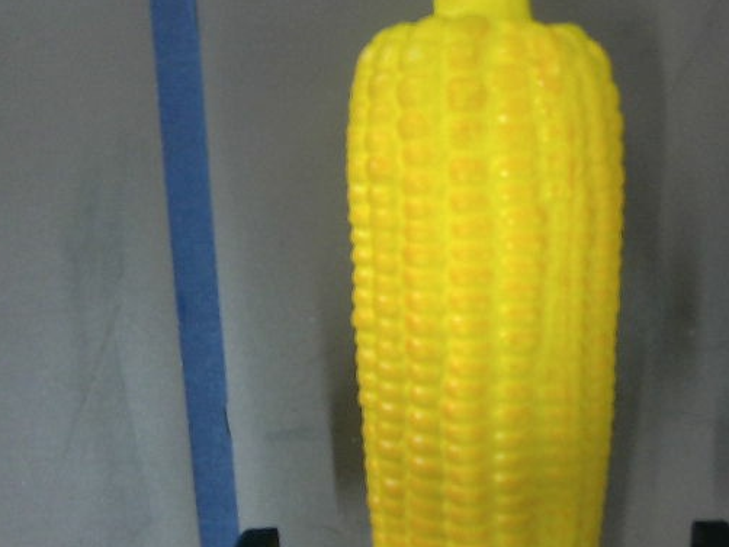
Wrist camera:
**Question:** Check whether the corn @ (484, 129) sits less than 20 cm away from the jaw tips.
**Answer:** Yes

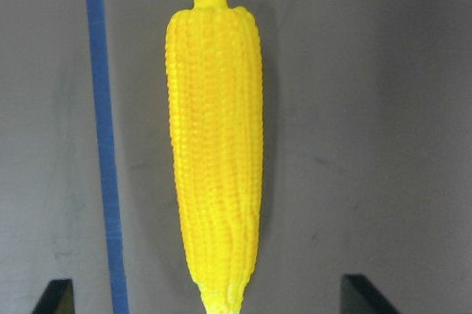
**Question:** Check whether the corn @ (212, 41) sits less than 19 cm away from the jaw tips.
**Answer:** Yes

